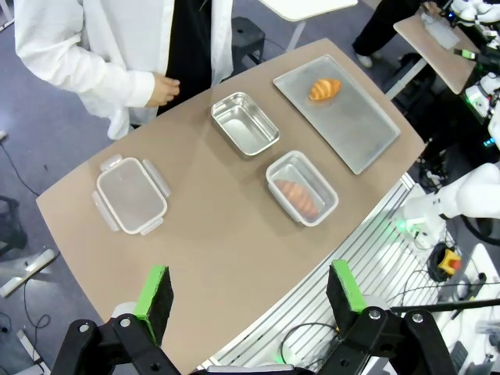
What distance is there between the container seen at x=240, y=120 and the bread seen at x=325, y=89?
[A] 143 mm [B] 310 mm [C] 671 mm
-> [B] 310 mm
